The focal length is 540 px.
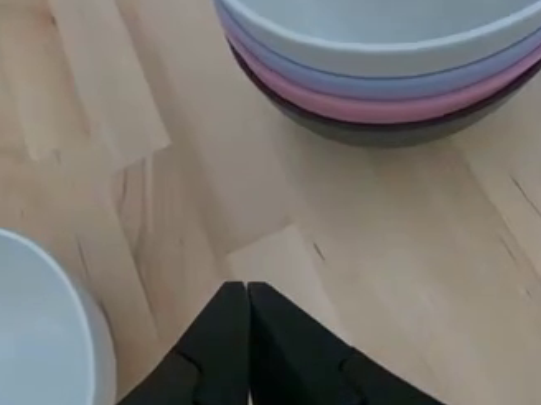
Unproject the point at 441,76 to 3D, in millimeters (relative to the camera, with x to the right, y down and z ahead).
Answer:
(54, -40, 180)

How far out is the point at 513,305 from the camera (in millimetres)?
257

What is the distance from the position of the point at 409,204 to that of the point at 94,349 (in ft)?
0.550

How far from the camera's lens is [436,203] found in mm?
278

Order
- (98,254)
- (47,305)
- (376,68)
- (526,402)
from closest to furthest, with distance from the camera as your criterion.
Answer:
(376,68), (526,402), (47,305), (98,254)

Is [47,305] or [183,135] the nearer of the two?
[47,305]

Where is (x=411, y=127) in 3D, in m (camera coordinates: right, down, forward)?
(0.052, -0.028, 0.210)

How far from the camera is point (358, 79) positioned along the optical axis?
183mm

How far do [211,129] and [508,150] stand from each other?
15.6 centimetres

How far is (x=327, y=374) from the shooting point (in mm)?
69

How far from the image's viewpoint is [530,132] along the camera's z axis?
0.922ft

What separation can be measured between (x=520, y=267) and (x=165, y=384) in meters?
0.235

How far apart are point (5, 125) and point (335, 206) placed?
229mm

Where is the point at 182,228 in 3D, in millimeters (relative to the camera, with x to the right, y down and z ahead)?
(-50, 14, 300)

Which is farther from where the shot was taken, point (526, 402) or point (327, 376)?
point (526, 402)

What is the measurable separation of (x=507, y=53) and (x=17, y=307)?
10.06 inches

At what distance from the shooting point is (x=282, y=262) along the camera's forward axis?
283 millimetres

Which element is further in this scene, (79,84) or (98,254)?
(79,84)

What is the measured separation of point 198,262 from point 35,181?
0.126 metres

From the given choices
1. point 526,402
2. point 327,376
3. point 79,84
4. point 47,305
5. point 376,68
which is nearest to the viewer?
point 327,376

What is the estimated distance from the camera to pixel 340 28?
257 mm

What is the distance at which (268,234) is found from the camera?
0.948 ft

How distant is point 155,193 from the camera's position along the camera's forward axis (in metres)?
0.310
